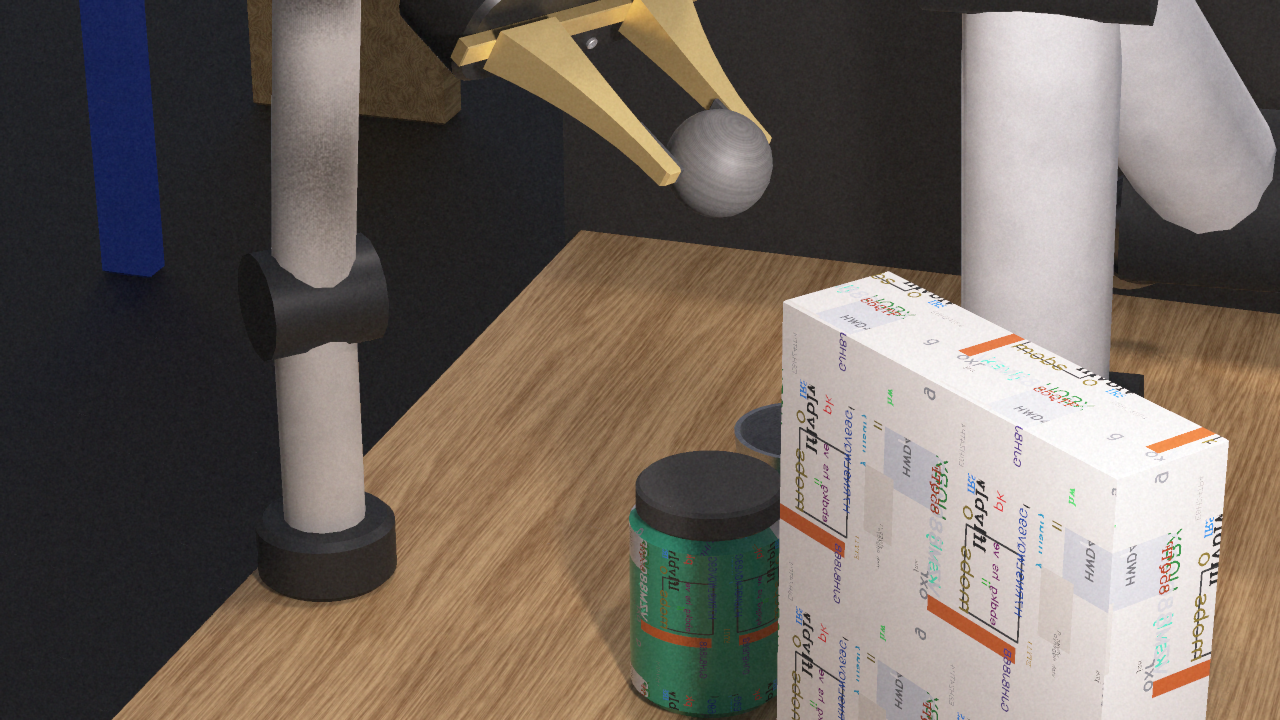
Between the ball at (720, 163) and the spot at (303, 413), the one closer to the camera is the ball at (720, 163).
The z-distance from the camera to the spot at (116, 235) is 11.7ft.
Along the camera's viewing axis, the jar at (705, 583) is 4.7ft out.
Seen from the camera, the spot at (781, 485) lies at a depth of 4.1ft.
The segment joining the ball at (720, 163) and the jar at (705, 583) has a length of 1.3ft.
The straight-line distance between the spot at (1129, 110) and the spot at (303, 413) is 1.5ft.
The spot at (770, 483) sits 4.7ft from the camera.
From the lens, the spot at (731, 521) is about 4.7ft away.
